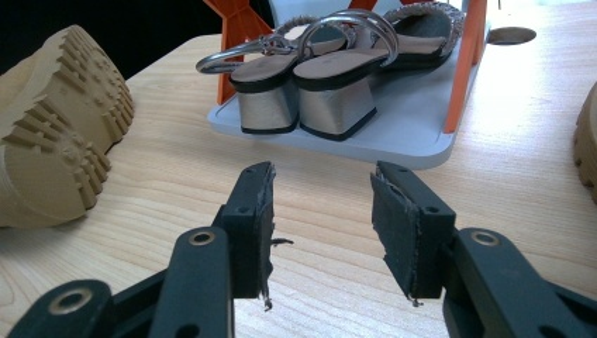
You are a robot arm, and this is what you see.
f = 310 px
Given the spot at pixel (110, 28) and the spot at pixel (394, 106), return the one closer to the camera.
the spot at pixel (394, 106)
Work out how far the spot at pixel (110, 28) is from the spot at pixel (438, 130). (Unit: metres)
1.343 m
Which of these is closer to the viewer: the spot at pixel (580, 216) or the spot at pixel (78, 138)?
the spot at pixel (580, 216)
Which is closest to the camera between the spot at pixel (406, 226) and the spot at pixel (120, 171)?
the spot at pixel (406, 226)
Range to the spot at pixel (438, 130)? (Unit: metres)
0.230 m
